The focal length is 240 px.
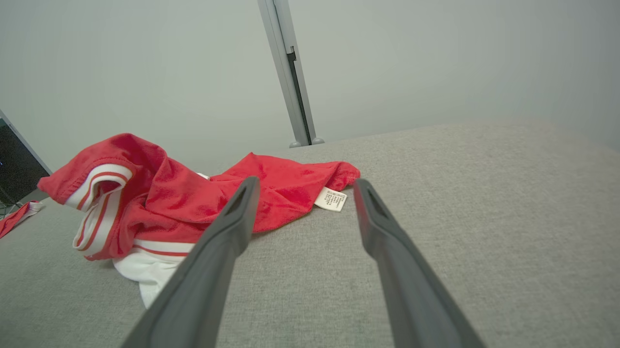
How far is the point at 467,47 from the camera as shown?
554 mm

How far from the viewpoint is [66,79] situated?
676mm

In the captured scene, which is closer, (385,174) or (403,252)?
(403,252)

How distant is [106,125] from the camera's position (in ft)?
2.466

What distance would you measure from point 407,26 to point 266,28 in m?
0.333

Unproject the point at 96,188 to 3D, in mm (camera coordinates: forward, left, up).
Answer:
(196, 182, -15)

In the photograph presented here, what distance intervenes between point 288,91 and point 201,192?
0.479m

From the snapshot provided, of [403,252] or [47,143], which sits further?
[47,143]

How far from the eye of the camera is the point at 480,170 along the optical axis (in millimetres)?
264

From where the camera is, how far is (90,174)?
0.196 meters

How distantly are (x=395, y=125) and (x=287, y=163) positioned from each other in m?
0.453

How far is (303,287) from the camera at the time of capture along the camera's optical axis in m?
0.187

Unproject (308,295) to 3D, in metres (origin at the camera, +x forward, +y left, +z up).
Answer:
(0.181, 0.000, -0.096)

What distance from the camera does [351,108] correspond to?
661 millimetres

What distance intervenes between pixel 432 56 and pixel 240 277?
638mm

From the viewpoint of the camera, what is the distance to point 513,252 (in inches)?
6.96

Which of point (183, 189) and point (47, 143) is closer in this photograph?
point (183, 189)

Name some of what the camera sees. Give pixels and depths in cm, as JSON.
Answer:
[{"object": "garment", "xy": [160, 193], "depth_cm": 22.4}]
